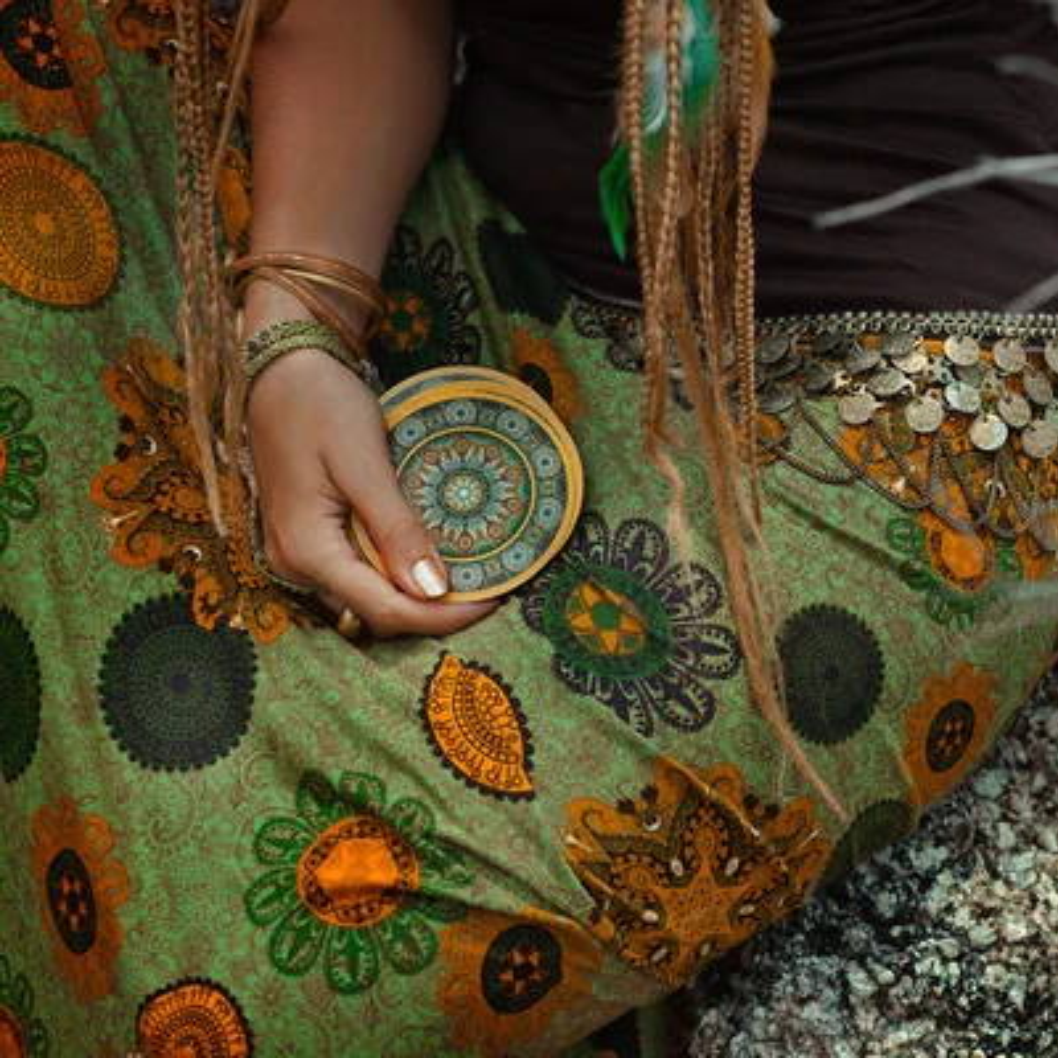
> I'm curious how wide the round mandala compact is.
About 0.090 metres.
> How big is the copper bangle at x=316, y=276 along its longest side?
About 0.060 metres.
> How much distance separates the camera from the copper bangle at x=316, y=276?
About 1.010 metres.
